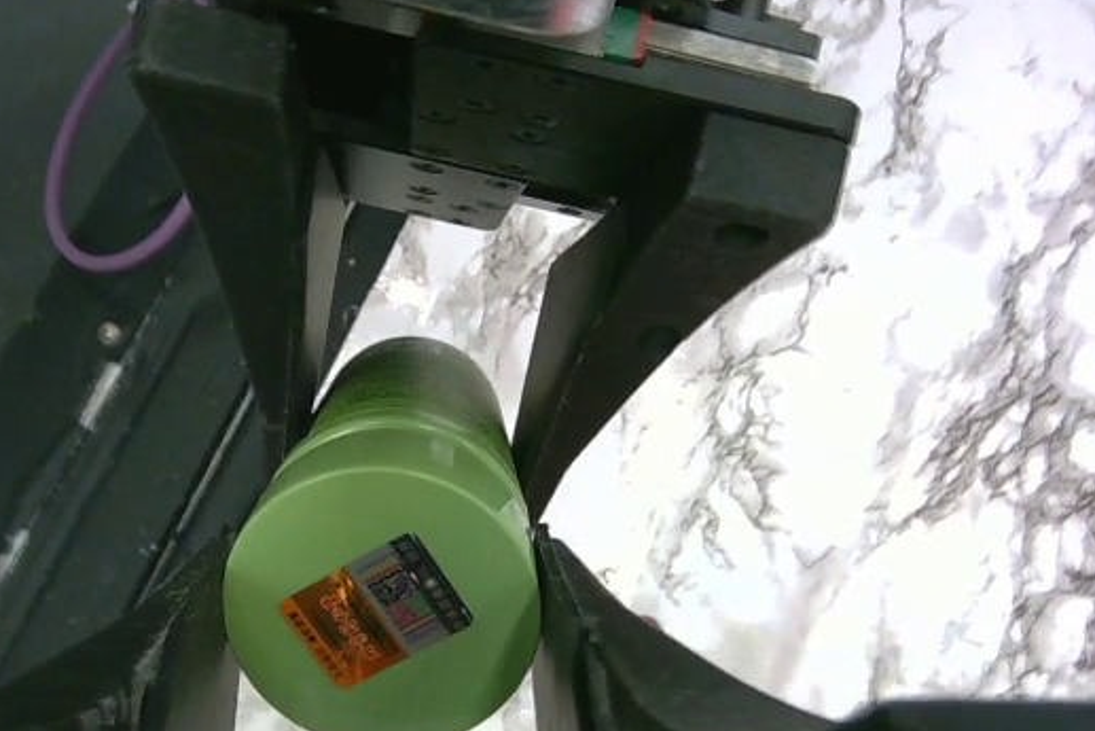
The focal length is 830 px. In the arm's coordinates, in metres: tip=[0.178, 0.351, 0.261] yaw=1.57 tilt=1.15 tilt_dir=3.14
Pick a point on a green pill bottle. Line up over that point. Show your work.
Green pill bottle: at (380, 594)
Where the gripper would land: (391, 561)
Error right in the picture ≈ -0.001 m
Error up in the picture ≈ -0.008 m
Picture right, in the arm's axes = (cos(yaw), sin(yaw)) = (cos(1.57), sin(1.57)) = (0.001, 1.000)
Picture up, in the arm's axes = (-sin(yaw), cos(yaw)) = (-1.000, 0.001)
Move = error right × picture right + error up × picture up = -0.001 × (0.001, 1.000) + (-0.008) × (-1.000, 0.001) = (0.008, -0.001) m
Target = tip + move = (0.178, 0.351) + (0.008, -0.001) = (0.186, 0.350) m
Distance to move = √(0.008² + (-0.001)²) = 0.008 m
Already lined up (within 0.02 m)? 0.008 < 0.02, so yes
